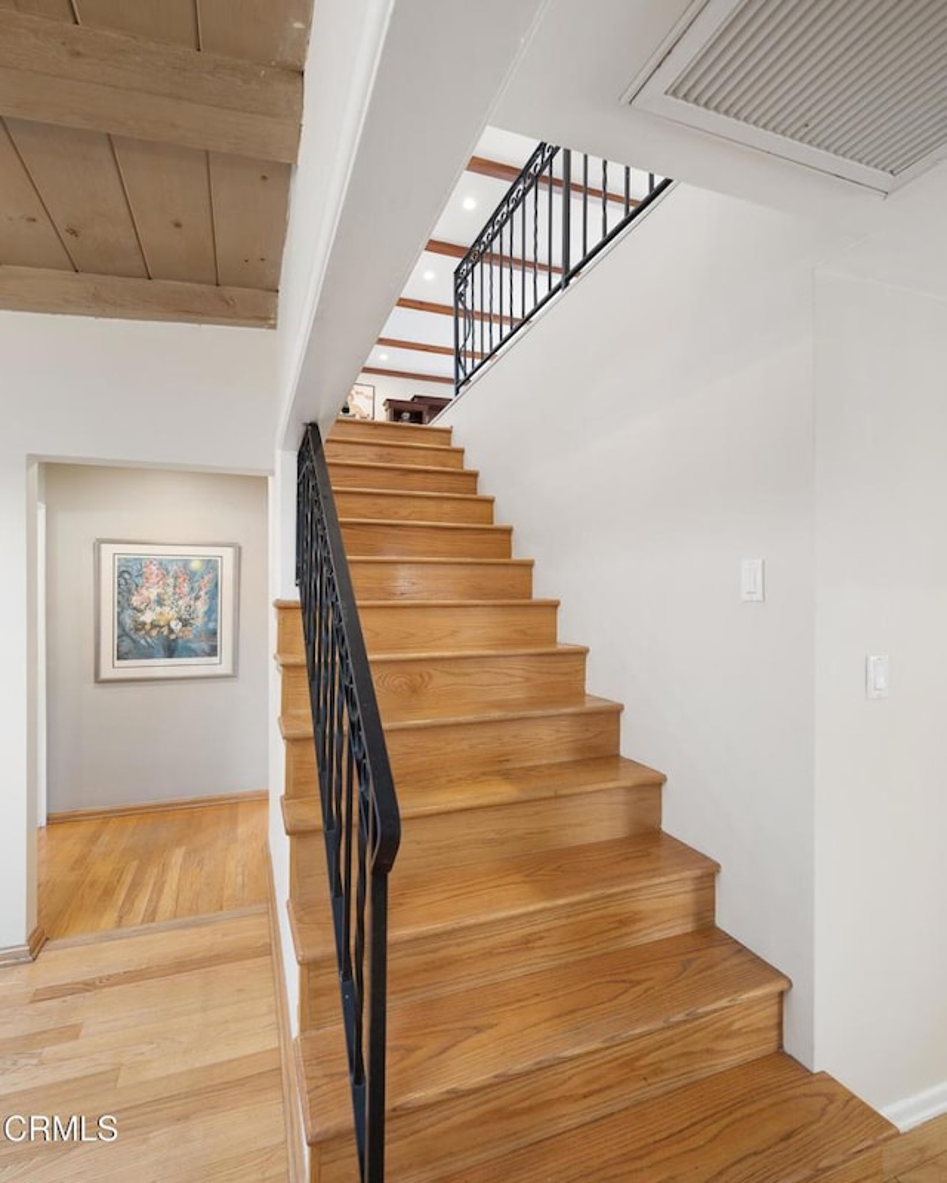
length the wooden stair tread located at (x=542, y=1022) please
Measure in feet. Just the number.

3.3

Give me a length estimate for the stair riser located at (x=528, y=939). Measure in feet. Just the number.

3.2

